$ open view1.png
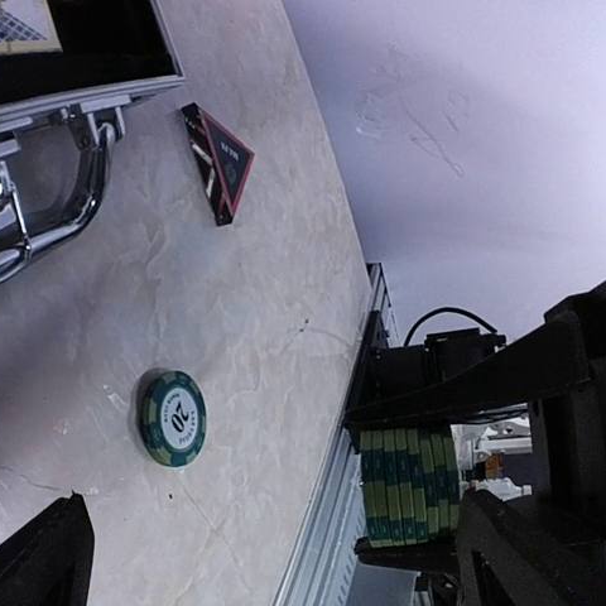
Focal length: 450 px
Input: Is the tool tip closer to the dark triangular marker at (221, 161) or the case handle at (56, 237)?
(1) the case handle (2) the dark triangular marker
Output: (1) the case handle
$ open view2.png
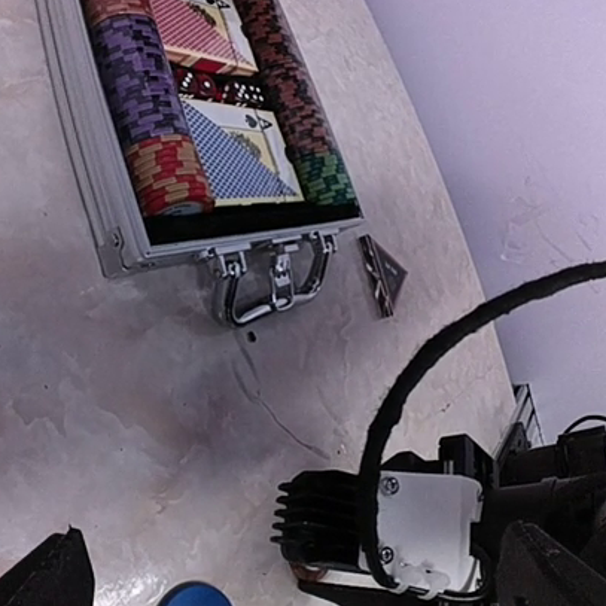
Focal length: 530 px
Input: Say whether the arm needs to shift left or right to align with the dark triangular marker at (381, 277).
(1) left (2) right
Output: (2) right
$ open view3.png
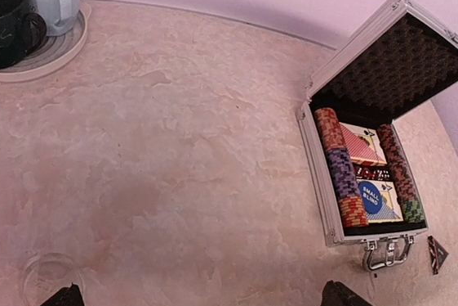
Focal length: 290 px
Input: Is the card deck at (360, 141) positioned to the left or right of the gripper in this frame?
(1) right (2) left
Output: (1) right
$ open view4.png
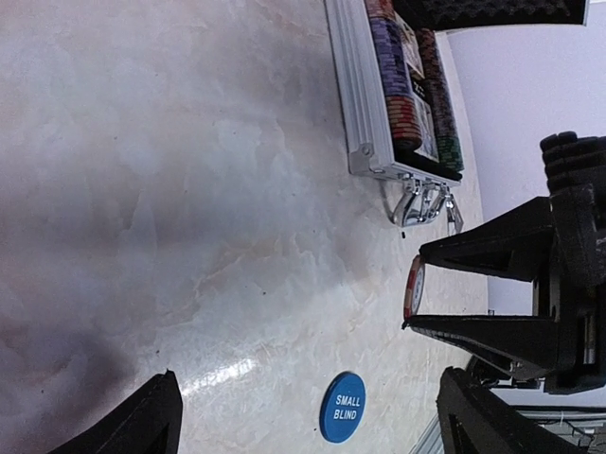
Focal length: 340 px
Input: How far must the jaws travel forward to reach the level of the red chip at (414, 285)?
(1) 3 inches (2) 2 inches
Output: (1) 3 inches
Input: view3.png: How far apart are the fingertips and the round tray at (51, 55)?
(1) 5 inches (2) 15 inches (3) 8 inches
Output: (2) 15 inches
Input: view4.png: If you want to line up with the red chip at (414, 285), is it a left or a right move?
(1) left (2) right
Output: (2) right
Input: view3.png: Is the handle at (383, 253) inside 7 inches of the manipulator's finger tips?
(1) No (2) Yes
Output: (1) No
